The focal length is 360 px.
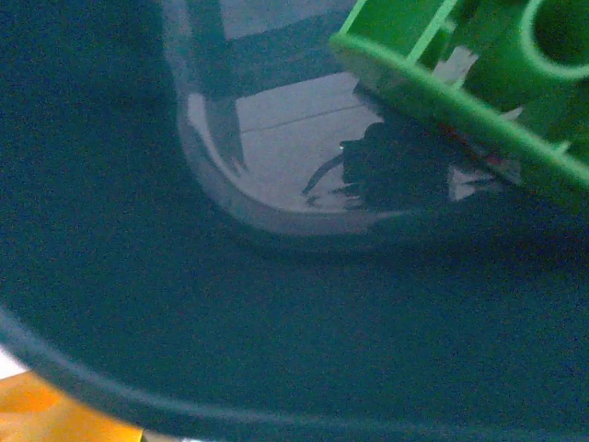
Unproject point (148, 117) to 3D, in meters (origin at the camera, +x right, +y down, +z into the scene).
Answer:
(-0.037, -0.027, 0.093)

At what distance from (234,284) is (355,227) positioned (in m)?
0.039

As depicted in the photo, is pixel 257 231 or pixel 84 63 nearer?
pixel 84 63

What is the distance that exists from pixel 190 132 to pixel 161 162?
1.4 cm

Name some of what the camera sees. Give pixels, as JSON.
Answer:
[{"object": "green lego", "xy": [479, 83]}]

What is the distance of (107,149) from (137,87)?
2.2 centimetres

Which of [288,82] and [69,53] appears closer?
[69,53]

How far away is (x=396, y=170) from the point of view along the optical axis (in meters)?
0.093

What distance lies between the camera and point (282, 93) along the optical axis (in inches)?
3.87

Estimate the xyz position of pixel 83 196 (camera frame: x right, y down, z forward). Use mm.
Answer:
(-40, -5, 69)

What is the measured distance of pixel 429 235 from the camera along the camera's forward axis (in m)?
0.091

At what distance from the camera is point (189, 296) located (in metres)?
0.065

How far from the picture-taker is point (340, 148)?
3.79 inches

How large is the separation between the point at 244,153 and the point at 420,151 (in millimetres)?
47

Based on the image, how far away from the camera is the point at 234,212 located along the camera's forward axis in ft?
0.329

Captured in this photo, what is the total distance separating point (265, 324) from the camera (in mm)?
60

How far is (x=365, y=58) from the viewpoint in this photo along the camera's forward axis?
5.8 centimetres
